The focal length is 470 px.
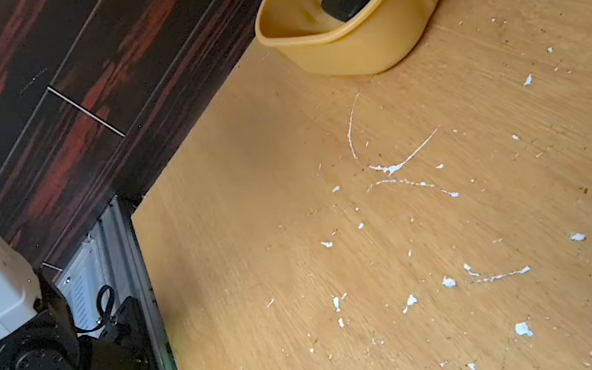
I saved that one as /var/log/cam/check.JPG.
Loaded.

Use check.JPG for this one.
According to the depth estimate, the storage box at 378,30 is 0.369 m from the camera.
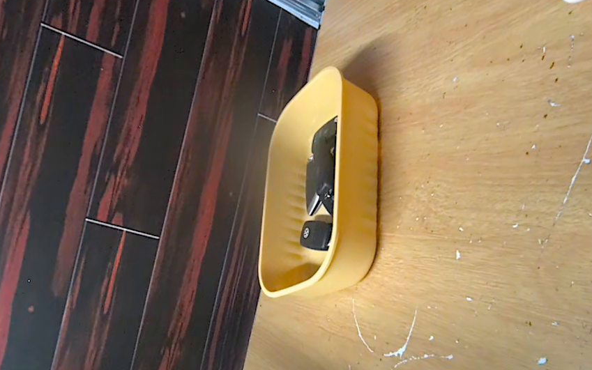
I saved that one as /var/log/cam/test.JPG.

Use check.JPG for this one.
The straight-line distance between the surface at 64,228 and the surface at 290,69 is 0.410 m.
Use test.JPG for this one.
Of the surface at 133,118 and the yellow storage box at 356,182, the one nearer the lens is the yellow storage box at 356,182.
